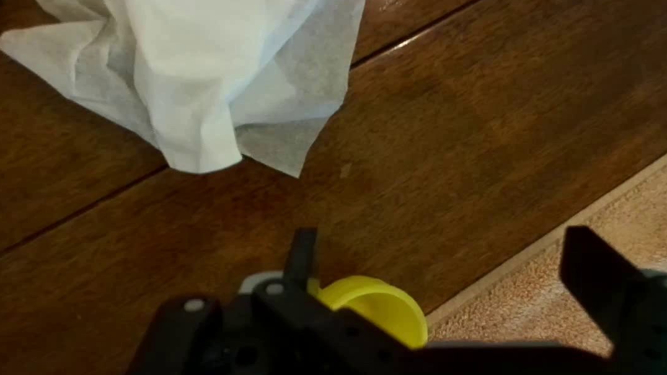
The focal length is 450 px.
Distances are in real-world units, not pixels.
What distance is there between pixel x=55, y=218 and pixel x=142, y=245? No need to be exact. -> 3 cm
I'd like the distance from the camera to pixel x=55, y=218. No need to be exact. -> 19 cm
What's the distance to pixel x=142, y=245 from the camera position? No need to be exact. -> 20 cm
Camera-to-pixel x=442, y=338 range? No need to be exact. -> 25 cm
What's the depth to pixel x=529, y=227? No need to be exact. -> 26 cm
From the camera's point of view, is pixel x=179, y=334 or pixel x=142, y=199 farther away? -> pixel x=142, y=199
